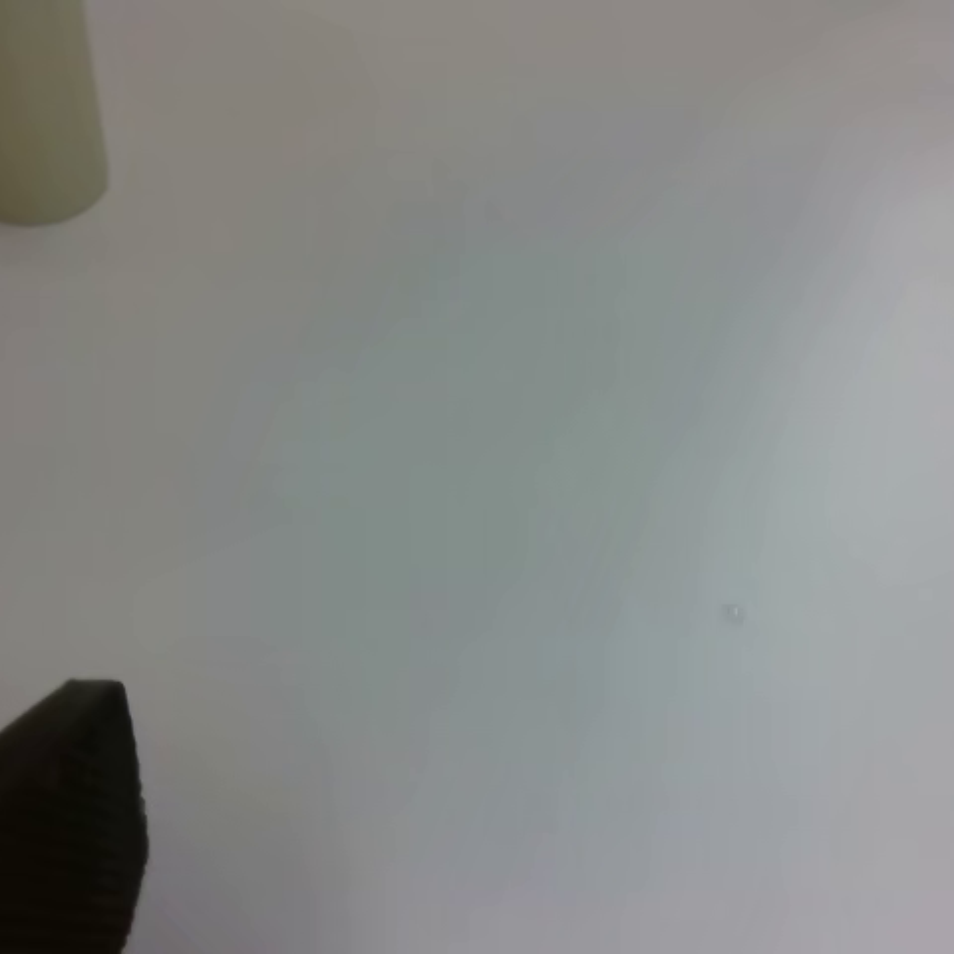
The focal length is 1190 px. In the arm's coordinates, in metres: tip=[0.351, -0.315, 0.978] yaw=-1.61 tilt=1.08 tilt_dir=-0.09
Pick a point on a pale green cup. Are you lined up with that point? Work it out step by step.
Pale green cup: pixel (8, 100)
Where the gripper would land if it went straight down: below the image
Offset right in the image: about -0.169 m
Offset up in the image: about 0.311 m
Image right, in the arm's axes = (cos(yaw), sin(yaw)) = (cos(-1.61), sin(-1.61)) = (-0.039, -0.999)
Image up, in the arm's axes = (-sin(yaw), cos(yaw)) = (0.999, -0.039)
Move = offset right * image right + offset up * image up = -0.169 * (-0.039, -0.999) + 0.311 * (0.999, -0.039) = (0.317, 0.157) m
New position = tip + move = (0.351, -0.315) + (0.317, 0.157) = (0.668, -0.158) m
Distance to move = sqrt(0.317^2 + 0.157^2) = 0.354 m
Lined up (within 0.02 m)? 0.354 >= 0.02, so no
